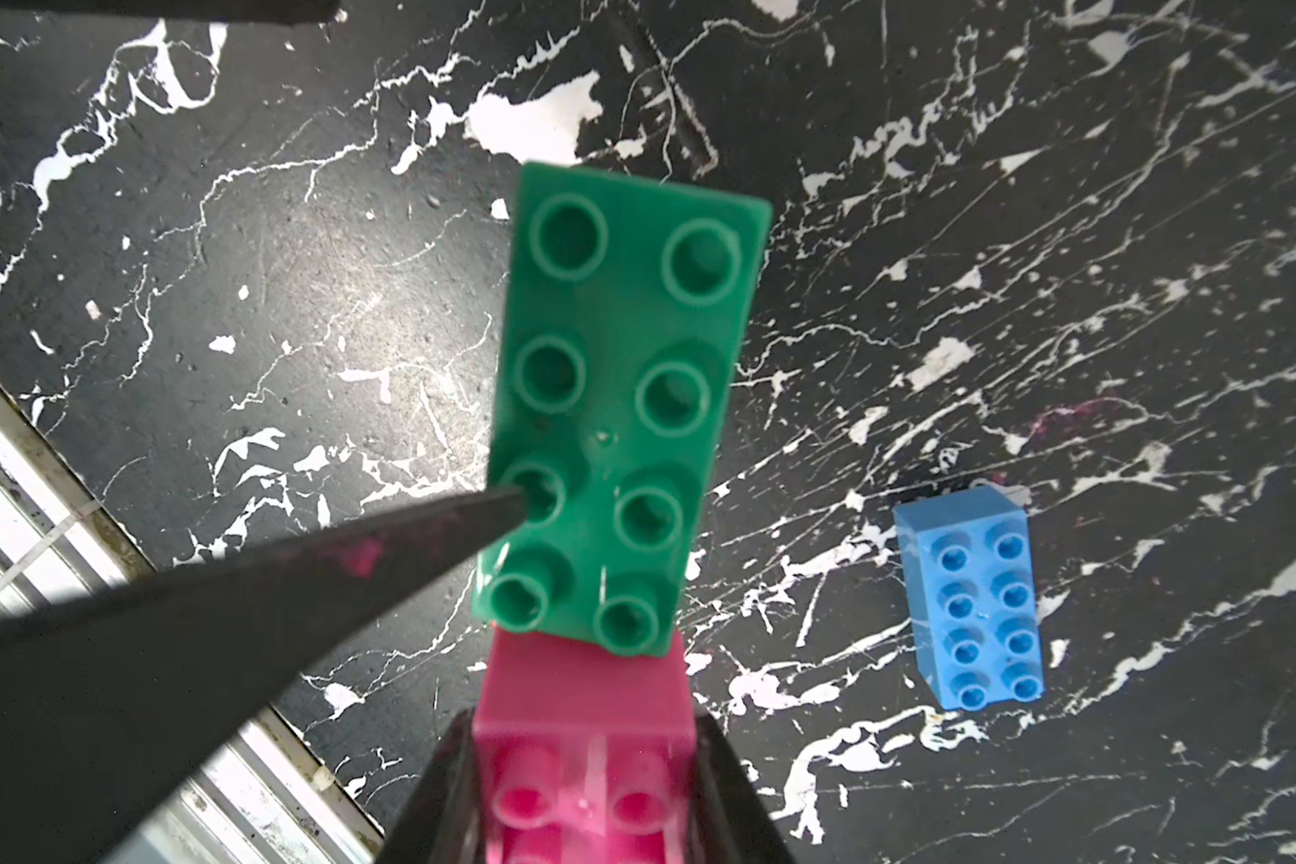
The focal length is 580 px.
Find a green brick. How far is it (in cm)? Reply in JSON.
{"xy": [634, 258], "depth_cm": 7.4}
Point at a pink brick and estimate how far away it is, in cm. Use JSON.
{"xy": [582, 715], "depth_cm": 8.2}
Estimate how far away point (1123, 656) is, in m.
0.206
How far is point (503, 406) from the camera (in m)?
0.081
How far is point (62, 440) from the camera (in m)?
0.223
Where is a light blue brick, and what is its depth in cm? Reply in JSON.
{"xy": [962, 535], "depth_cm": 18.0}
